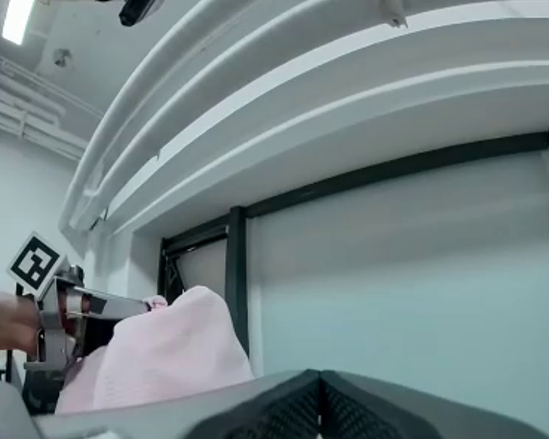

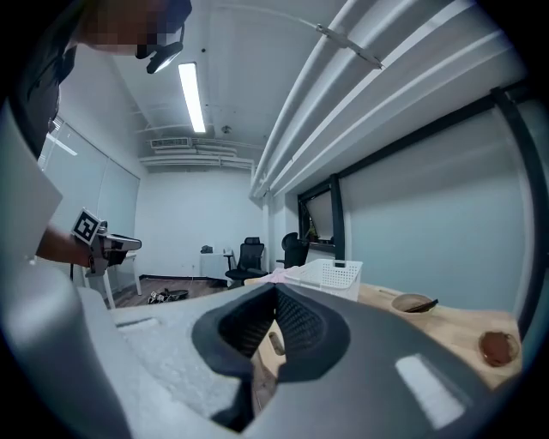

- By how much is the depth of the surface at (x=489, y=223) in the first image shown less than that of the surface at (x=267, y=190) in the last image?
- 2122 millimetres
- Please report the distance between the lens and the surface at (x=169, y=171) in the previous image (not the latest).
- Approximately 1426 millimetres
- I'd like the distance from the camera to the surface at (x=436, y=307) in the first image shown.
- Approximately 693 millimetres
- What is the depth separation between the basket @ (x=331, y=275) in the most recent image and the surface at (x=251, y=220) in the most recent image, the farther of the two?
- Approximately 2563 millimetres
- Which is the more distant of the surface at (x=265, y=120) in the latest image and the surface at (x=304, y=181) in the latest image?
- The surface at (x=265, y=120) in the latest image
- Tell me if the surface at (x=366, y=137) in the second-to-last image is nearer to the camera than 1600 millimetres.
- Yes
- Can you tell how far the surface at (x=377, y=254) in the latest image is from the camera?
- Approximately 1014 millimetres
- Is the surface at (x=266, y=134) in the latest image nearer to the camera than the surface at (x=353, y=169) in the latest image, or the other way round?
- The surface at (x=353, y=169) in the latest image
